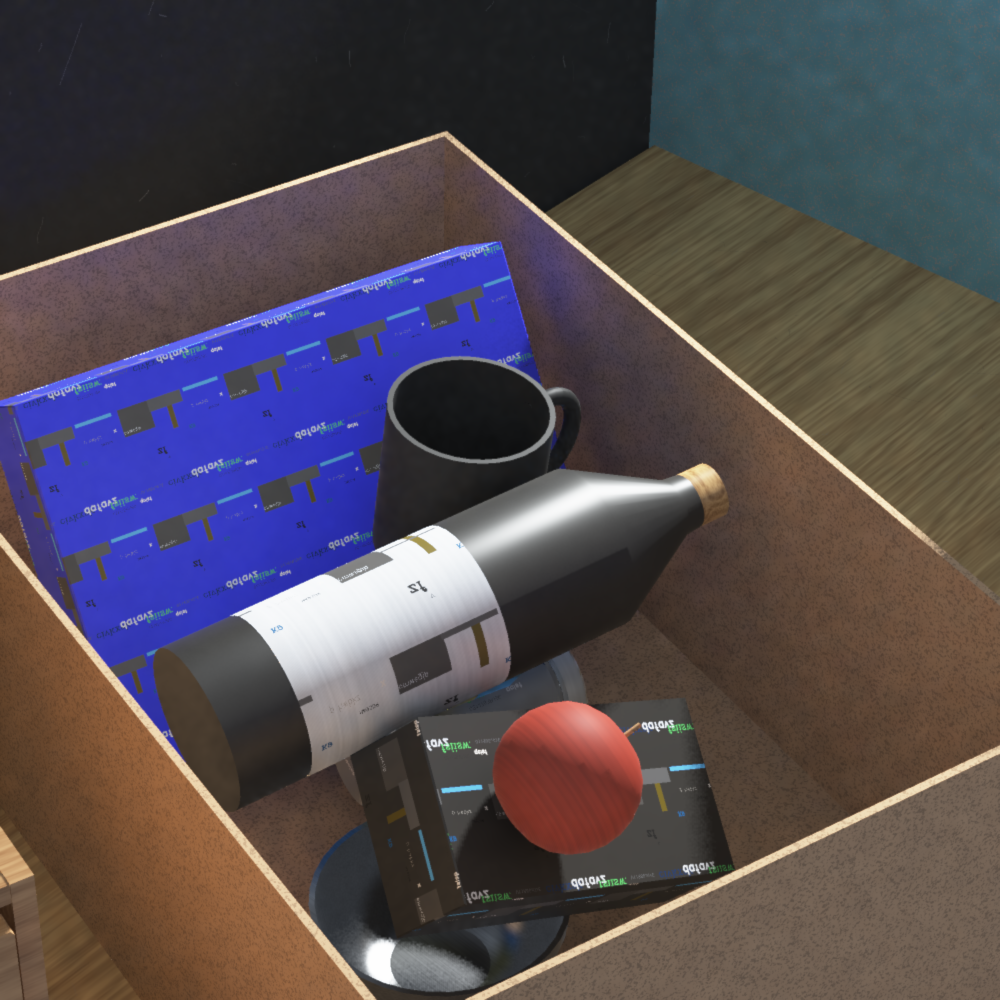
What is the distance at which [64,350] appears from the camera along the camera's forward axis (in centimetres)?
171.2

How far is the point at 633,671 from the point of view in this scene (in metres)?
1.73

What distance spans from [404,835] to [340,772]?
21.9 cm

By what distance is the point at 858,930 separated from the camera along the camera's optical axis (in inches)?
54.45

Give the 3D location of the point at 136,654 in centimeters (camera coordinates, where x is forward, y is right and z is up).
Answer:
(158.4, -19.5, -8.3)

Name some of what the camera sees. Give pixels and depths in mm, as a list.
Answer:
- mug (467, 427): 1631 mm
- bottle (421, 625): 1447 mm

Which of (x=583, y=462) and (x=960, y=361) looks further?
(x=960, y=361)

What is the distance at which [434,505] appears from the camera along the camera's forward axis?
155.7cm

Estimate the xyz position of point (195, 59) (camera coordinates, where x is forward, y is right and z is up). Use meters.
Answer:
(1.767, -0.182, 0.264)

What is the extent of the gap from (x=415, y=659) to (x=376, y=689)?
0.081 ft

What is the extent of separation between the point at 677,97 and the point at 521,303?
1.443ft

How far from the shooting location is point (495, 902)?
1.41 m

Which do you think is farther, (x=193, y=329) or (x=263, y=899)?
(x=193, y=329)

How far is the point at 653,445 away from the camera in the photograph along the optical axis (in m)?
1.69

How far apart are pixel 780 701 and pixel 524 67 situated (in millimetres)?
570

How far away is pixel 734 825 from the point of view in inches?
64.37

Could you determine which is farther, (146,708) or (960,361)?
(960,361)

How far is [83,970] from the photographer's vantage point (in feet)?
5.08
